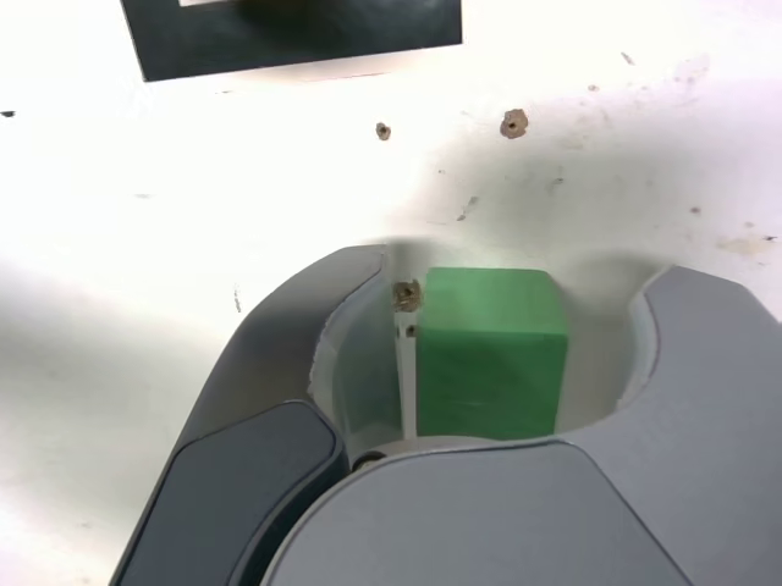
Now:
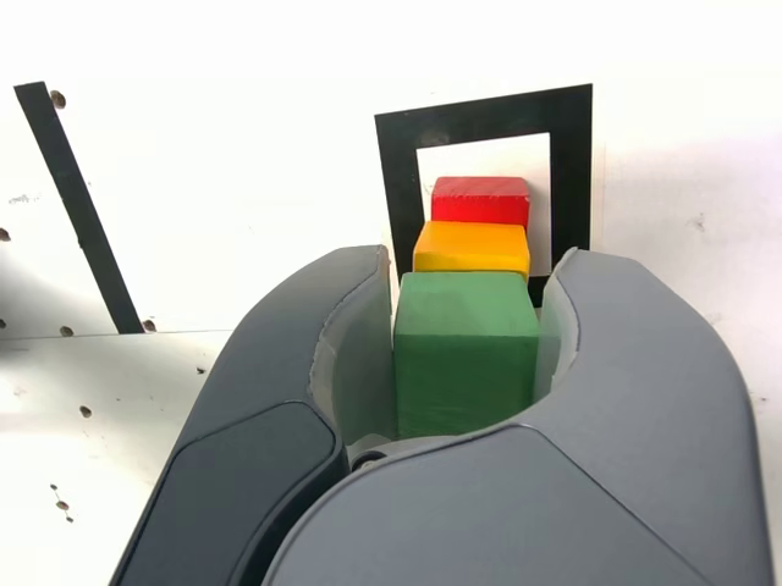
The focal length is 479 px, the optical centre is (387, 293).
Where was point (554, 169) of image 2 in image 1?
out of view
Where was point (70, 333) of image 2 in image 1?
out of view
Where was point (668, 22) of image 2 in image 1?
out of view
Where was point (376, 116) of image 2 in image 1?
out of view
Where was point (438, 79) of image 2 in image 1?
out of view
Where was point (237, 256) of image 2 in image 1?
out of view
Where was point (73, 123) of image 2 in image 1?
out of view
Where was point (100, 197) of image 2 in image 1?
out of view
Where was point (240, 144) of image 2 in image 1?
out of view
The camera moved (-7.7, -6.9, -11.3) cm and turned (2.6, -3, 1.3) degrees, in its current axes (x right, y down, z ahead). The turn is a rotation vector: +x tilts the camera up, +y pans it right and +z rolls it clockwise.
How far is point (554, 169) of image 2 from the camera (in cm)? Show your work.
Match in image 1: out of view, so can't triangulate
Estimated depth ~ 22.1 cm
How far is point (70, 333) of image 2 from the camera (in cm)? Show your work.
Match in image 1: out of view, so can't triangulate
Estimated depth ~ 31.5 cm
